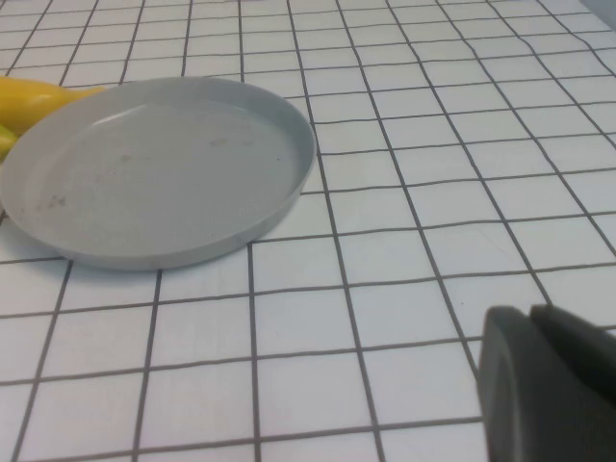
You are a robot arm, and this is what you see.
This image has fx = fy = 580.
Give me the range from the camera to pixel (532, 129). Answer: 41.2cm
quick q: pixel (336, 118) under 80cm from the cam? (Y/N) Answer: Y
Tell me the distance from the viewpoint to pixel (127, 134). Answer: 40.9cm
Between pixel (433, 134) and pixel (132, 72), which is nearer the lens? Answer: Pixel (433, 134)
